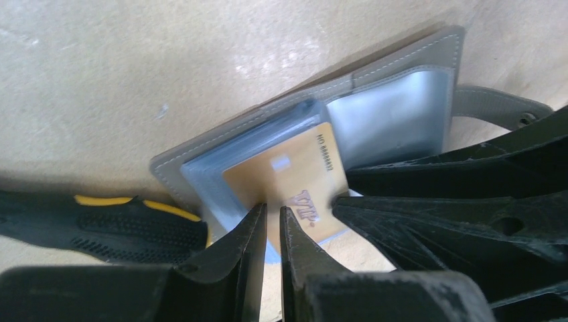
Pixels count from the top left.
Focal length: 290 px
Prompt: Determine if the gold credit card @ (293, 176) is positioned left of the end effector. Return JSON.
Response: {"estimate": false}

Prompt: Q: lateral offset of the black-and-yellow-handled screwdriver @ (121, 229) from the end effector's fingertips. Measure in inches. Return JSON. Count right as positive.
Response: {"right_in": -2.3}

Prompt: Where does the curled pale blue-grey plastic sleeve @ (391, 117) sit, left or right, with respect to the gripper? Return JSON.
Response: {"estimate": "right"}

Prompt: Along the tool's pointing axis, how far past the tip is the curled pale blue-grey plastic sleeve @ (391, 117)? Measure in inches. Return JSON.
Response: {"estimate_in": 1.7}

